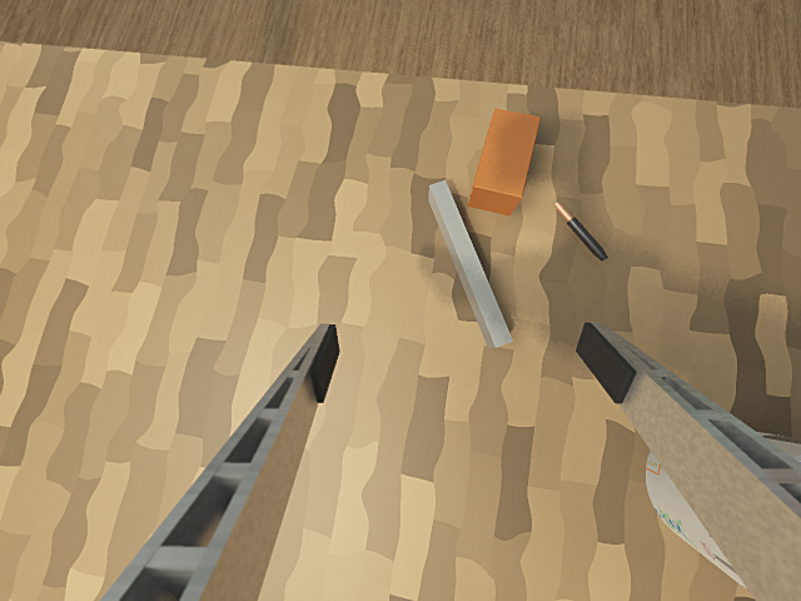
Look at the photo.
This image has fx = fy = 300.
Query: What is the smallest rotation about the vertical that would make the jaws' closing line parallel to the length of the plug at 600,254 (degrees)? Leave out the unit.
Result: 56
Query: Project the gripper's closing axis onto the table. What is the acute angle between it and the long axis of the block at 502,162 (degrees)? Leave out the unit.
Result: 74
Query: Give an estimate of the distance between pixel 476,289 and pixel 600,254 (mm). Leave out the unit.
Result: 100
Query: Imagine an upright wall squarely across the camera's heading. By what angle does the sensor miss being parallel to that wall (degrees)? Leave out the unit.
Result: 79
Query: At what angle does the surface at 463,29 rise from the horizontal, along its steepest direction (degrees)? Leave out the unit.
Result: 0
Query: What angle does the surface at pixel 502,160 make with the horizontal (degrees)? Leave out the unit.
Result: 0
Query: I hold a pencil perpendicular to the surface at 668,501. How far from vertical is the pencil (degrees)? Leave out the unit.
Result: 86
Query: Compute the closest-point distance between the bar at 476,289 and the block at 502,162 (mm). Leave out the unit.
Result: 14
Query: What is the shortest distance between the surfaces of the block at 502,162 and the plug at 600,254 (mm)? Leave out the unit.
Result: 30
